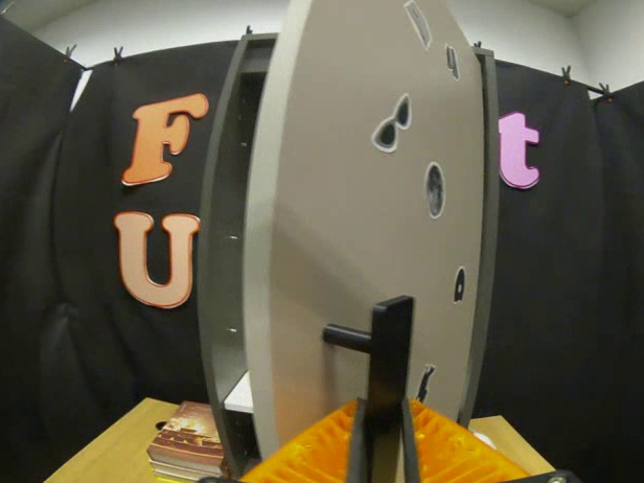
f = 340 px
The spot at x=511, y=290: how much farther than the spot at x=217, y=174? Tell me briefly.

By about 51.8 cm.

The spot at x=369, y=151 — depth? Tell me briefly.

About 17.8 cm.

From this vantage point, how far off is the spot at x=227, y=416? Tell me briefly.

50.9 cm from the camera.

What's the z-distance of the spot at x=518, y=281 from the camera? Tell me briefly.

98.3 cm from the camera.

Taking depth into account, what's the distance between the spot at x=123, y=345 and the spot at x=511, y=290? Tell me briefly.

Somewhere around 132.7 cm.

